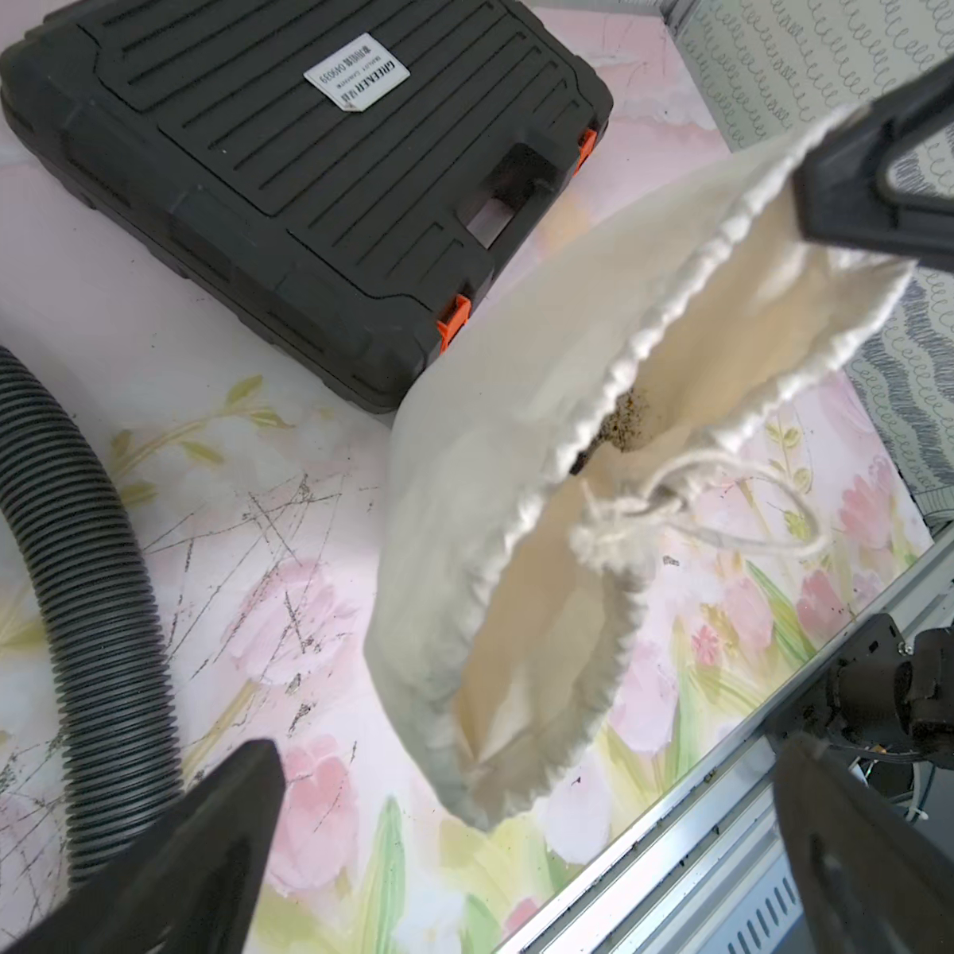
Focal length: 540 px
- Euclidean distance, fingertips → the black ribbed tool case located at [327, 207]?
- 34.0 centimeters.
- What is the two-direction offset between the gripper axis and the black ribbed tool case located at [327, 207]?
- 12.6 centimeters to the left and 7.1 centimeters up.
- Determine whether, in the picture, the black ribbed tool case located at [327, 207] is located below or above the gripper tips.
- Above.
